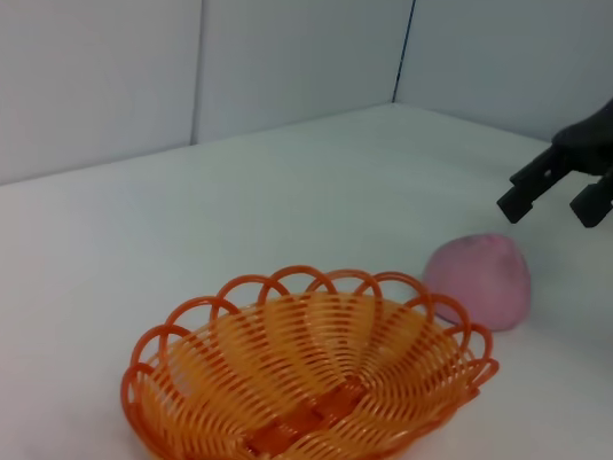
In this photo, of pixel (281,150) and pixel (179,39), the one closer to the camera is pixel (179,39).
From the camera, pixel (335,20) is more distant than pixel (225,241) by 0.28 metres.
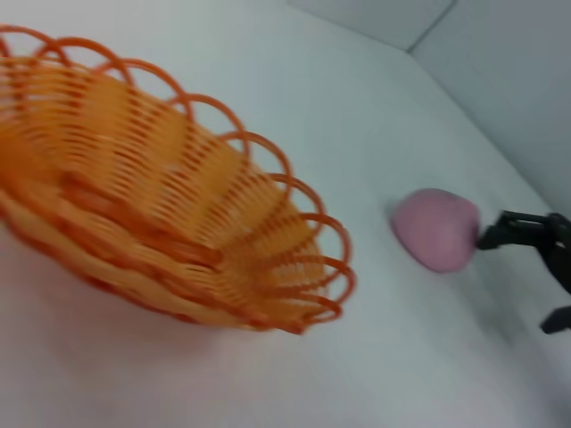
In this photo, of pixel (370,74) and pixel (233,408), the one closer to the camera is pixel (233,408).
From the camera, pixel (531,50) is more distant than pixel (366,69) by 0.13 metres.
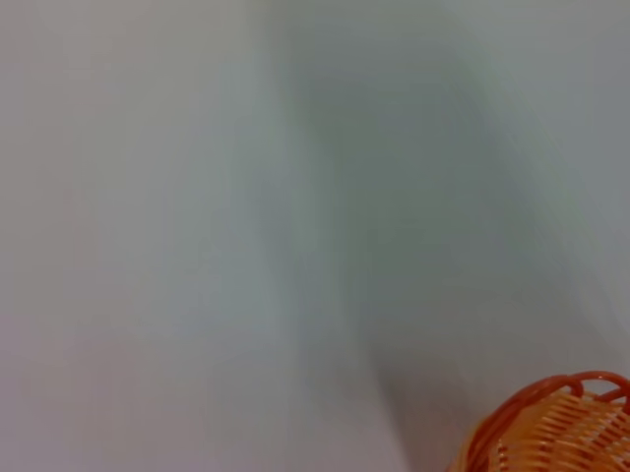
In this photo, of pixel (589,259) and pixel (445,374), the one closer to the camera is pixel (445,374).
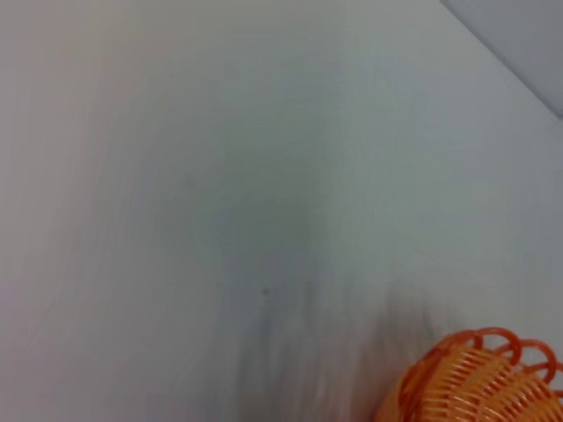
In this photo, of pixel (26,192) and pixel (263,284), the one closer to the camera is pixel (26,192).
